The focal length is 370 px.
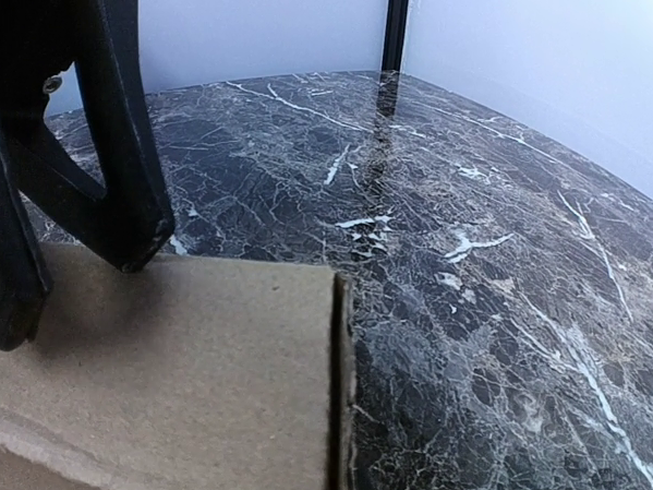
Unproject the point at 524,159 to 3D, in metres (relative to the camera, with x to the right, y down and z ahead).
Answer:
(0.221, -0.094, 0.369)

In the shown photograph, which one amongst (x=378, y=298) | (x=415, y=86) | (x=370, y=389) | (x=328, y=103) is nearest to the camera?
(x=370, y=389)

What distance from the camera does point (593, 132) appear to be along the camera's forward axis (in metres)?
0.417

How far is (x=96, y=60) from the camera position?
0.057 meters

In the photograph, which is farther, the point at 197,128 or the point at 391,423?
the point at 197,128

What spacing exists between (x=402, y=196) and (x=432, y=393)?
0.162m

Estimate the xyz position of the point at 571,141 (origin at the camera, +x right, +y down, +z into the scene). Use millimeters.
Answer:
(355, -148, 447)

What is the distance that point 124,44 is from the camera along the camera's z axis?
2.33 inches

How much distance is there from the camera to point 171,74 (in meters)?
0.522

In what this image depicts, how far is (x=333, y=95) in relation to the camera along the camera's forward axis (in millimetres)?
488

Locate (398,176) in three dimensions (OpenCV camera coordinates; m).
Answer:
(0.060, -0.057, 0.303)

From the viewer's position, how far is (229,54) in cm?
55.9

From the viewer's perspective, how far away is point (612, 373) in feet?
0.500

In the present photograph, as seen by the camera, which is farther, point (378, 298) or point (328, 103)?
point (328, 103)

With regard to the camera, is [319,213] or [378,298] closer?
[378,298]

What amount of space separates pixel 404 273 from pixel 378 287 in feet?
0.067

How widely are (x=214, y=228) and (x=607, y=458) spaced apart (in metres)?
0.249

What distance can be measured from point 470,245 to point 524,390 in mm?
108

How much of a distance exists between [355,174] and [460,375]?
190 mm

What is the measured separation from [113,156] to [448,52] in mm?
691

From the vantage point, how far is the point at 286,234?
0.746 ft

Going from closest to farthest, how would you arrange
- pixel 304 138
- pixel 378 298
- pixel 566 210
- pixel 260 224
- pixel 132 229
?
pixel 132 229 → pixel 378 298 → pixel 260 224 → pixel 566 210 → pixel 304 138

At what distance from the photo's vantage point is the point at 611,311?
18.9cm
